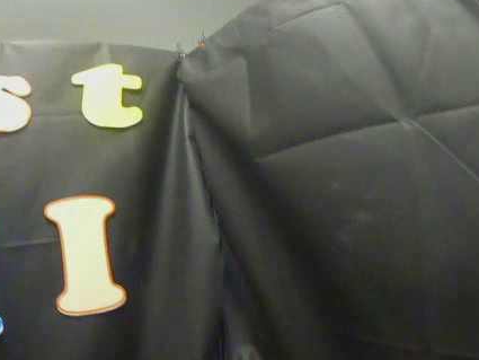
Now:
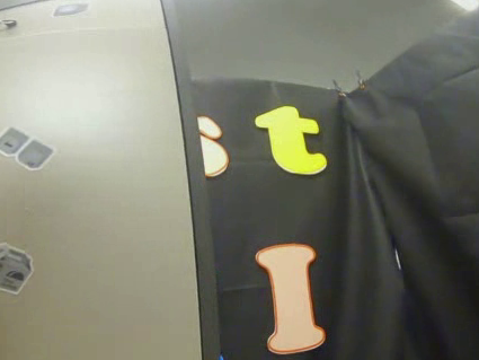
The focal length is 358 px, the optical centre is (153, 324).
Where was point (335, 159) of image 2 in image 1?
[155, 114]
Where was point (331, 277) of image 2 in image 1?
[138, 232]
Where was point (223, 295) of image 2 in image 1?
[0, 250]
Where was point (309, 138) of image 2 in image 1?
[128, 93]
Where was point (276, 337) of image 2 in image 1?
[66, 297]
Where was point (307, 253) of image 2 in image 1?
[104, 205]
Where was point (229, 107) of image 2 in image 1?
[48, 67]
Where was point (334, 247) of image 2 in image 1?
[142, 201]
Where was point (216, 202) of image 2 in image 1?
[4, 156]
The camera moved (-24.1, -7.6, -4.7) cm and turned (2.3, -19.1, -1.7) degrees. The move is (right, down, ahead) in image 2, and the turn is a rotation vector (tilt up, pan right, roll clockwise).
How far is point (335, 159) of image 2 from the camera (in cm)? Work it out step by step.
In image 1: (155, 114)
Lens distortion: too large to triangulate
Estimated depth: about 88.5 cm
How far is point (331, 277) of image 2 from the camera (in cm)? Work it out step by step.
In image 1: (138, 232)
Lens distortion: too large to triangulate
Estimated depth: about 89.0 cm
